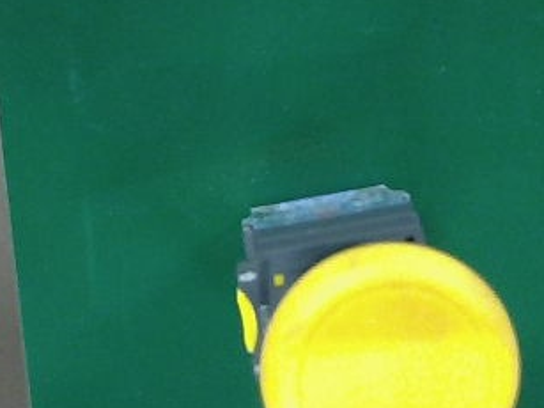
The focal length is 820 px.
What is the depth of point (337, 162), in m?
0.19
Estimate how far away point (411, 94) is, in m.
0.19
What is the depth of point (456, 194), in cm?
19.3
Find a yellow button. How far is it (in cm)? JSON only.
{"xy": [390, 348], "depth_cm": 13.4}
